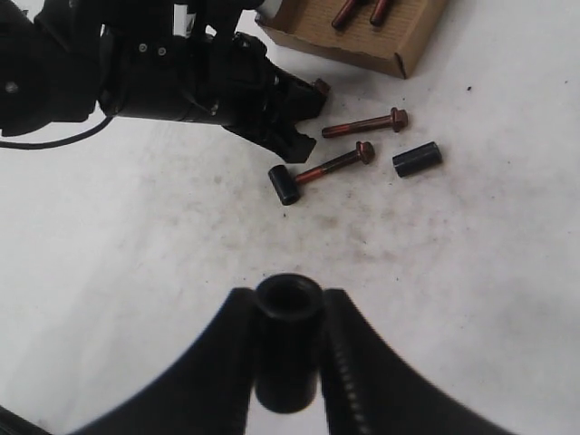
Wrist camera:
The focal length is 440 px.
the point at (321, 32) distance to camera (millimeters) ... 426
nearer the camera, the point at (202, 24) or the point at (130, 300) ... point at (202, 24)
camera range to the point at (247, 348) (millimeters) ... 95
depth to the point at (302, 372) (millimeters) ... 111
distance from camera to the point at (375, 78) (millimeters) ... 389
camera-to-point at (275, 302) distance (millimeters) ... 111
